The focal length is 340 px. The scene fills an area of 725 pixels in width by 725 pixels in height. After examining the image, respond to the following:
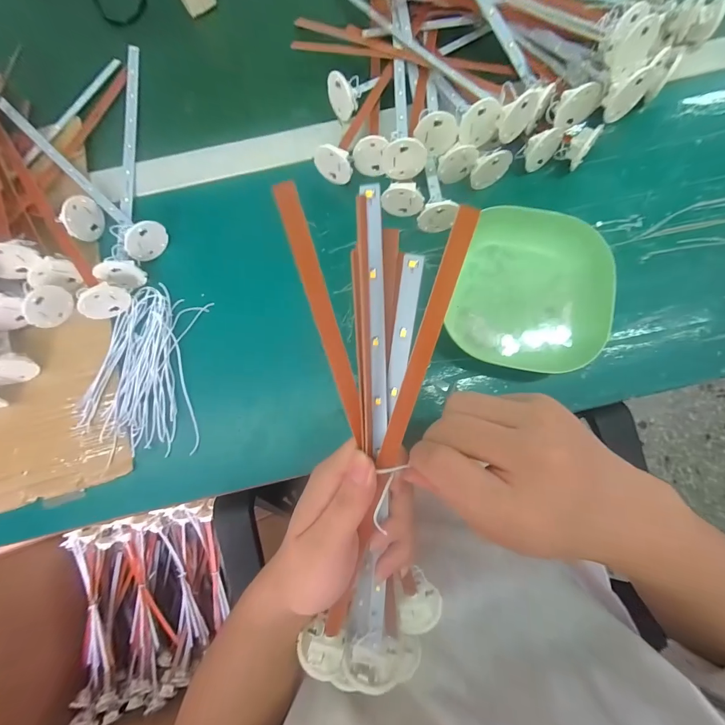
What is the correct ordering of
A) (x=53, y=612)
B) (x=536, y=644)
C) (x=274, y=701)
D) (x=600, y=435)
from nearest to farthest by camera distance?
1. (x=536, y=644)
2. (x=274, y=701)
3. (x=600, y=435)
4. (x=53, y=612)

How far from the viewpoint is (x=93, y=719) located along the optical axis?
29.30 inches

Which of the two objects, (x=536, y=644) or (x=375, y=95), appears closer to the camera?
(x=536, y=644)

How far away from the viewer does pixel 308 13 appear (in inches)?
15.26

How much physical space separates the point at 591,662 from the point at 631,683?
0.85 inches

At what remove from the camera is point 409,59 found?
0.34 meters

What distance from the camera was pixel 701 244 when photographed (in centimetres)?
32.0

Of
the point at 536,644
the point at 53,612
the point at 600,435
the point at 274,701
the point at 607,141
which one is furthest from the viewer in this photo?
the point at 53,612

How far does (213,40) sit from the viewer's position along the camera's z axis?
1.277 feet

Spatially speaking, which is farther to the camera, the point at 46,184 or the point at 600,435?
the point at 600,435

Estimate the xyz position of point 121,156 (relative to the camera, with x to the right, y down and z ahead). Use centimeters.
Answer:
(-24.6, -21.1, 34.4)

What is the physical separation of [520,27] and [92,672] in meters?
1.39

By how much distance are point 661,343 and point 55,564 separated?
1241 millimetres

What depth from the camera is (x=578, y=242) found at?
296 mm

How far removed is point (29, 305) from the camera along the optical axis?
0.931ft

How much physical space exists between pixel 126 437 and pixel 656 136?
0.60 meters

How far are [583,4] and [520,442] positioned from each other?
438 mm

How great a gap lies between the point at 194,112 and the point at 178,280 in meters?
0.20

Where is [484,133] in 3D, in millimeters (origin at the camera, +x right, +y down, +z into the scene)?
(111, -208, 306)

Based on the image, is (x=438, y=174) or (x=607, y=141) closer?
(x=438, y=174)

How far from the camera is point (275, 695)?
0.25m

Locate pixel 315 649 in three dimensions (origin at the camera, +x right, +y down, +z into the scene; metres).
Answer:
(-0.031, 0.193, 0.226)

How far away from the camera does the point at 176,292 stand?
0.32m
